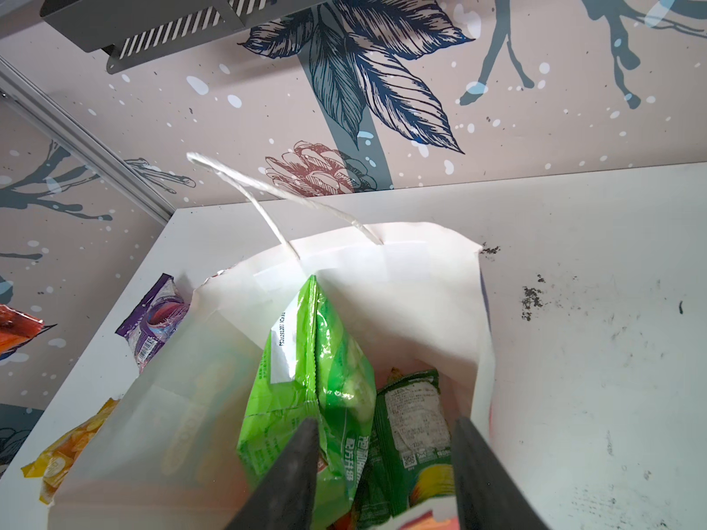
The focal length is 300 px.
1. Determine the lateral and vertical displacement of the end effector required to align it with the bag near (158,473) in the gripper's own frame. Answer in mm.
The gripper should go 138 millimetres left and 104 millimetres down.
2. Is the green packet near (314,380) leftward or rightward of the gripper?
Easy: left.
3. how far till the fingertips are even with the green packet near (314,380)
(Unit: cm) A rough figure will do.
9 centimetres or so.
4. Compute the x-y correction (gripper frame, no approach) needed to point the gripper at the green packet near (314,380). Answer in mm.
Shift 49 millimetres left and 80 millimetres down.
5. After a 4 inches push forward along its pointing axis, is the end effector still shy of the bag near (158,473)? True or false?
False
